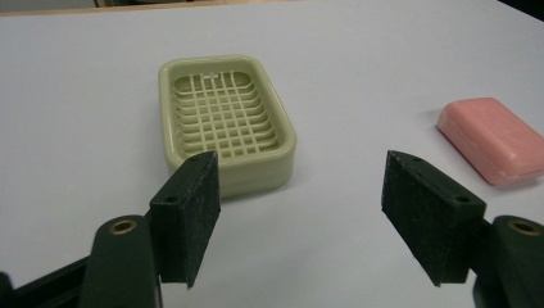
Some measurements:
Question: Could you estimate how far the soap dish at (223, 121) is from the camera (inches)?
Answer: roughly 8.1 inches

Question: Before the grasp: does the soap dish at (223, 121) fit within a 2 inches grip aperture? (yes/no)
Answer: no

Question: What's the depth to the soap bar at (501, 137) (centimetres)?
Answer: roughly 21.0 centimetres

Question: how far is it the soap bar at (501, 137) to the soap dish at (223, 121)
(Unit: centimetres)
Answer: roughly 21.0 centimetres

